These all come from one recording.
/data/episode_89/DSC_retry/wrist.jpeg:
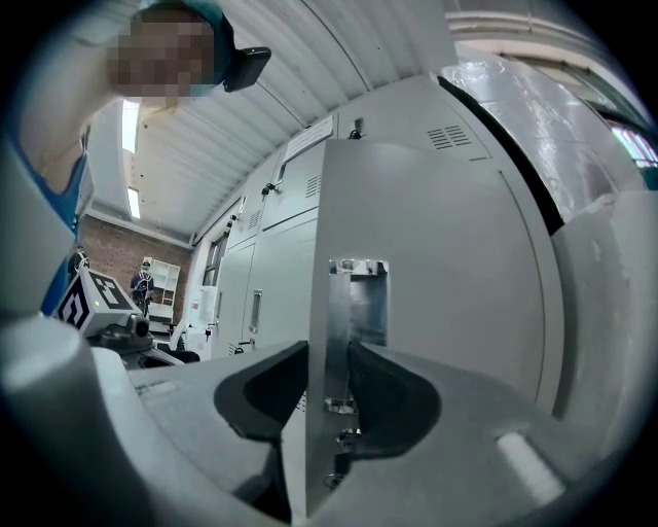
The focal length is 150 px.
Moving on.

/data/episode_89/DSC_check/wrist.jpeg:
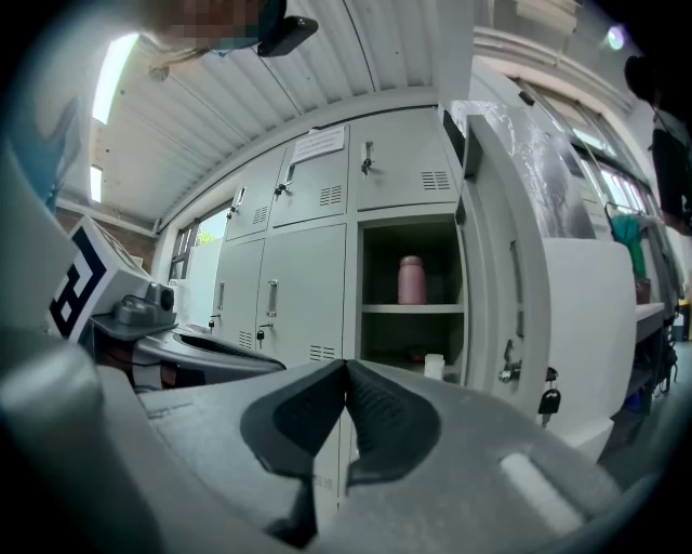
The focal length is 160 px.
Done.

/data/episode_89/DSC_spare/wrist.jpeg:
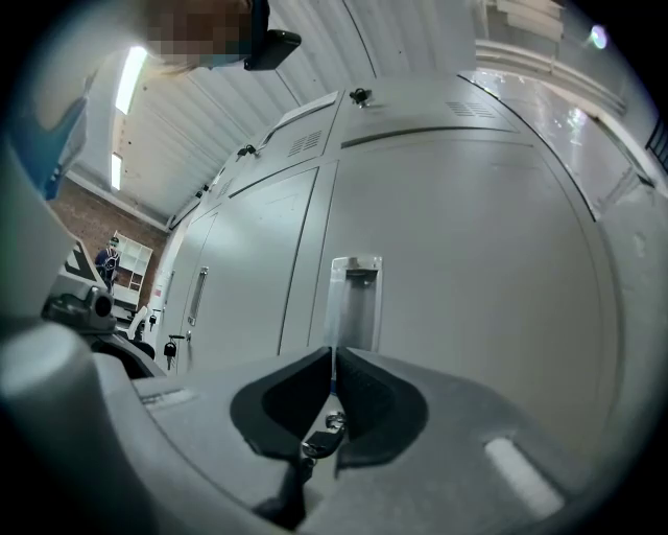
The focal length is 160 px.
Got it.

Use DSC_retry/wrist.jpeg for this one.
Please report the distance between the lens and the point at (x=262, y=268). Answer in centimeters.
approx. 39.3 centimeters
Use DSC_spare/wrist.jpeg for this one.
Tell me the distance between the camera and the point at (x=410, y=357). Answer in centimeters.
approx. 8.9 centimeters
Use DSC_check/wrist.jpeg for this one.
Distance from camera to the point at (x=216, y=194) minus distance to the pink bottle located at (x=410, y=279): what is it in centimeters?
approx. 144.3 centimeters
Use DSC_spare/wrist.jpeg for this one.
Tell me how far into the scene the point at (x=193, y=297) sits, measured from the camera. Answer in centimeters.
approx. 23.7 centimeters
